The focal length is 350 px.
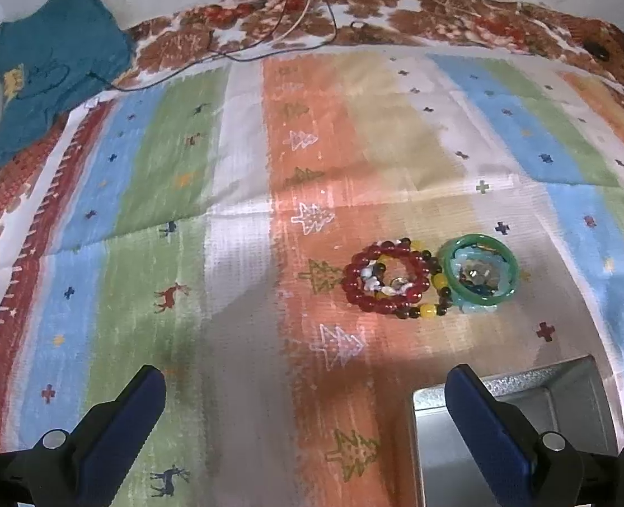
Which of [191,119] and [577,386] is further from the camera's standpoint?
[191,119]

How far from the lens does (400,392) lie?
23.6cm

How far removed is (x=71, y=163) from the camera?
44.7 centimetres

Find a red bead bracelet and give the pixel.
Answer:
(386, 278)

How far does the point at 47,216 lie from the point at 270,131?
0.337m

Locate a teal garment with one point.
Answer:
(54, 61)

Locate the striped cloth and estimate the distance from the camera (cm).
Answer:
(244,184), 37.1 cm

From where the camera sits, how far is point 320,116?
442mm

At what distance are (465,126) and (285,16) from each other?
542 millimetres

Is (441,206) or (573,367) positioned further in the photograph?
(441,206)

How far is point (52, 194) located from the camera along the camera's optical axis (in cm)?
40.8

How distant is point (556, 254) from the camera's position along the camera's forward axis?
29.1cm

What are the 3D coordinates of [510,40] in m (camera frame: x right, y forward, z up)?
(0.500, 0.639, 0.547)

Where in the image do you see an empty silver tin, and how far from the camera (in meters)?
(450, 473), 0.191 meters

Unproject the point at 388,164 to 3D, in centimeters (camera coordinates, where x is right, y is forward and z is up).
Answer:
(8.7, 37.9, 10.2)

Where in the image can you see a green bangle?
(482,275)

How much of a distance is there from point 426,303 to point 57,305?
1.222 feet

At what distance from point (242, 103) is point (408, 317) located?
38.7 cm

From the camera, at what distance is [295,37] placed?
24.61 inches

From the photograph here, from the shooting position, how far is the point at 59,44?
57.1cm

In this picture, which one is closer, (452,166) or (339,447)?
(339,447)

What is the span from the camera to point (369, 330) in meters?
0.267
